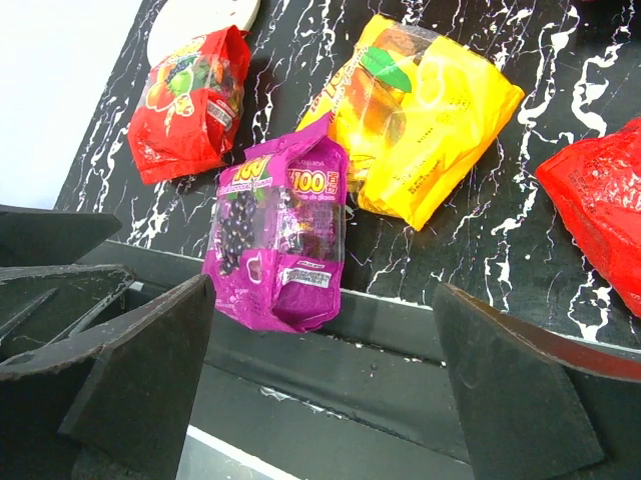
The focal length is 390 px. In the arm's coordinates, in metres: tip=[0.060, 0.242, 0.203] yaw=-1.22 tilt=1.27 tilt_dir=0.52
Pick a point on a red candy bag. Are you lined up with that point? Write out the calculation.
Red candy bag: at (185, 120)
Going straight down, the gripper lands at: (437, 343)
Error right in the image ≈ -0.236 m
Error up in the image ≈ 0.250 m
Image right, in the arm's axes = (cos(yaw), sin(yaw)) = (cos(-1.22), sin(-1.22)) = (0.344, -0.939)
Image up, in the arm's axes = (-sin(yaw), cos(yaw)) = (0.939, 0.344)
Move = error right × image right + error up × image up = -0.236 × (0.344, -0.939) + 0.250 × (0.939, 0.344) = (0.154, 0.308) m
Goal = tip + move = (0.060, 0.242) + (0.154, 0.308) = (0.214, 0.550) m
Length of the move = √(0.154² + 0.308²) = 0.344 m
Lined up (within 0.02 m)? 0.344 ≥ 0.02, so no
